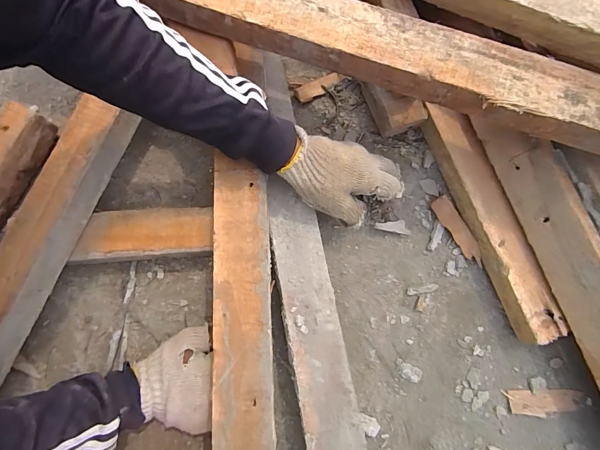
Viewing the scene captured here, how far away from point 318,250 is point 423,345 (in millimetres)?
188

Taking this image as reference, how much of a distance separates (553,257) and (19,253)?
597 millimetres

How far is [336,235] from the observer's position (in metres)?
0.474

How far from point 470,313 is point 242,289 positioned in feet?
0.989

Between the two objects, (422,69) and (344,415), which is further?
(344,415)

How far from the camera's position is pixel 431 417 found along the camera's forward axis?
43.1 centimetres

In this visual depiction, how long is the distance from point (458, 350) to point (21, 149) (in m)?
0.613

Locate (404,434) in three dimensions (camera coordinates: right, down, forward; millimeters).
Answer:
(126, 252, 426)

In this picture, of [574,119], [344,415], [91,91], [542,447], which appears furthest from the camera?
[542,447]

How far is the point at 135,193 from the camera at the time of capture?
47.6cm

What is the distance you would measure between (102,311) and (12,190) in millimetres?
196

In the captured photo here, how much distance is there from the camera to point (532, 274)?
0.424 metres

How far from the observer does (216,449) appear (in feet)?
1.080

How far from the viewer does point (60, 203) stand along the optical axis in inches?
15.13

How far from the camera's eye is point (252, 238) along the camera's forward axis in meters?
0.374

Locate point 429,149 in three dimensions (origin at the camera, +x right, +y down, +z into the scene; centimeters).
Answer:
(18.4, -10.7, 49.6)

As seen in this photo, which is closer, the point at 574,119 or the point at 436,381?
the point at 574,119

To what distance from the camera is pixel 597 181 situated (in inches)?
15.53

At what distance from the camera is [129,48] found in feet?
0.847

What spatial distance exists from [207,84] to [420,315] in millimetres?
368

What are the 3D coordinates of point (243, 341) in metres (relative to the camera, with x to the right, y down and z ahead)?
(-0.056, 0.116, 0.350)

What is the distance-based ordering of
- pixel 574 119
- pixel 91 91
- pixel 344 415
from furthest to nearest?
pixel 344 415
pixel 574 119
pixel 91 91

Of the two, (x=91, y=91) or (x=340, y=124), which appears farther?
(x=340, y=124)
